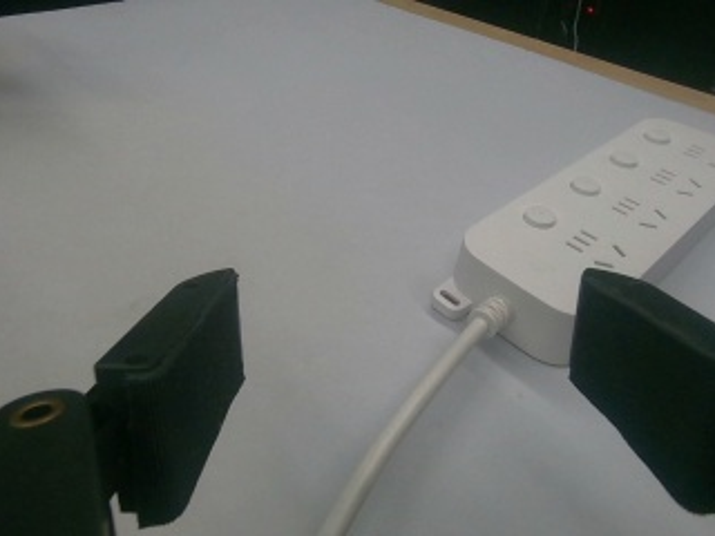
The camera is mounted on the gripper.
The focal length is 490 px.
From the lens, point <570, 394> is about 193 millimeters away.
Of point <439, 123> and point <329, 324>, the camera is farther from point <439, 123>.
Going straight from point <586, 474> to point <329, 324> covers 113 millimeters.
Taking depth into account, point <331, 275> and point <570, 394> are 117 millimeters apart.
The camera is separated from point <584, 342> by 96 millimeters.
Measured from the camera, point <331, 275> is 238 millimeters away.
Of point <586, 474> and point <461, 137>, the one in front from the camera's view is point <586, 474>.
